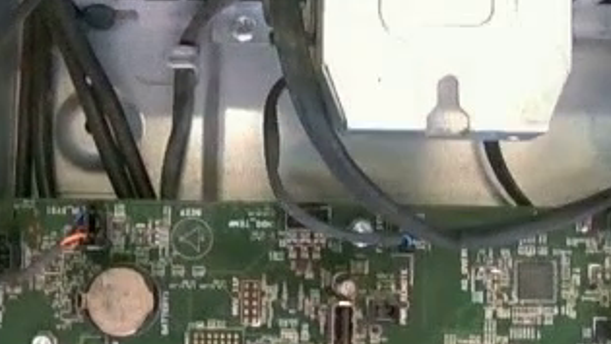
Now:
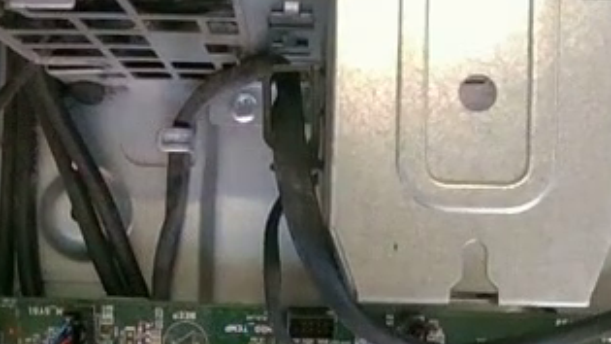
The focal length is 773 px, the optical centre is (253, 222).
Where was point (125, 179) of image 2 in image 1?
[135, 97]
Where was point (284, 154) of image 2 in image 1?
[281, 19]
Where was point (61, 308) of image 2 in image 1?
[76, 206]
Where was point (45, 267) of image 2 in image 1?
[61, 179]
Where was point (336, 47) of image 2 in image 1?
out of view
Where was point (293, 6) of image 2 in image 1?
out of view
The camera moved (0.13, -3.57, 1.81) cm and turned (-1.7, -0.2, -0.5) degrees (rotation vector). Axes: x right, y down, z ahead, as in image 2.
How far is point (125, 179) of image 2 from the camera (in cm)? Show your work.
Match in image 1: (135, 97)
Lens distortion: small
With the camera's turn undone = (135, 97) rotated by (1.7, 0.2, 0.5) degrees = (138, 72)
Parallax in y = 72 - 179 = -107 px
Pixels from centre = 72 - 222 = -150 px
Depth = (focal length * move down - pixels from centre * move ahead) / parallax = (773 * (-3.57) - (-150) * 1.81) / (-107) = (-2759.61 - (-271.5)) / (-107) = -2488.11 / (-107) = 23.3 cm
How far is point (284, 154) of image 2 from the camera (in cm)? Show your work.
Match in image 1: (281, 19)
Lens distortion: small
With the camera's turn undone = (281, 19) rotated by (1.7, 0.2, 0.5) degrees = (286, -5)
Parallax in y = -5 - 154 = -159 px
Pixels from centre = -5 - 222 = -227 px
Depth = (focal length * move down - pixels from centre * move ahead) / parallax = (773 * (-3.57) - (-227) * 1.81) / (-159) = (-2759.61 - (-410.87)) / (-159) = -2348.74 / (-159) = 14.8 cm
